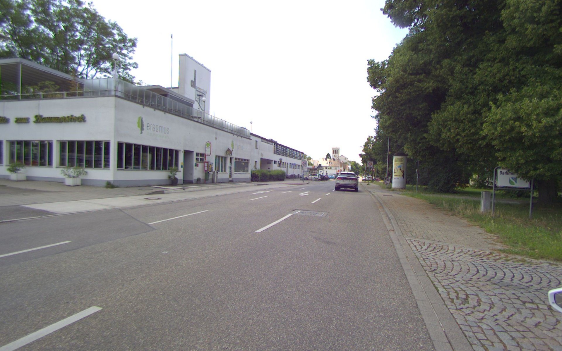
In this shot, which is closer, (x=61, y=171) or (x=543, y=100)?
(x=543, y=100)

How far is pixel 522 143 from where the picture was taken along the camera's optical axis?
10.4 metres

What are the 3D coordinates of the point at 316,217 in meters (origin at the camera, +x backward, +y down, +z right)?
(-8.80, 1.16, 1.02)

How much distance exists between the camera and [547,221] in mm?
8447

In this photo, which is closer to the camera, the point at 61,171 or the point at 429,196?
the point at 429,196

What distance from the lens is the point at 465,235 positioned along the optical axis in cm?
683

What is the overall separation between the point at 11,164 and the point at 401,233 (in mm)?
21571

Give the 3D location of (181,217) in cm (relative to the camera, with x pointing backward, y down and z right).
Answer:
(-800, 106, -284)

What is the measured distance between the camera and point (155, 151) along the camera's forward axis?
22.2 metres

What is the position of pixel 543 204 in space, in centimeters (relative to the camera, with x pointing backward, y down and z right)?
(-1230, 109, 1109)

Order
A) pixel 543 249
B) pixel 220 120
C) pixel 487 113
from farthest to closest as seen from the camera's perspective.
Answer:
pixel 220 120, pixel 487 113, pixel 543 249

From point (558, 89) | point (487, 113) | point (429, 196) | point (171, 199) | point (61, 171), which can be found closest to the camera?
point (558, 89)

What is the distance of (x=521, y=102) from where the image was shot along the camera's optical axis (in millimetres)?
8365

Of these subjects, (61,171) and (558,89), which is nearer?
(558,89)

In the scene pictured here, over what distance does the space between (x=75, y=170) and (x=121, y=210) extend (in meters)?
9.48

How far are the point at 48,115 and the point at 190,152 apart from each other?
9218mm

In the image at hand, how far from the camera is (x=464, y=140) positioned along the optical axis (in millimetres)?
10879

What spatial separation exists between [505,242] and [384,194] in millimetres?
10883

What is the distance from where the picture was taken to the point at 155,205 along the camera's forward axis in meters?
10.8

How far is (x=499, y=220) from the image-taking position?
822 cm

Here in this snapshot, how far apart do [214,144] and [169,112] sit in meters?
6.78

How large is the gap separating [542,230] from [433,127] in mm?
5946

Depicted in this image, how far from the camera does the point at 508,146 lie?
953 cm
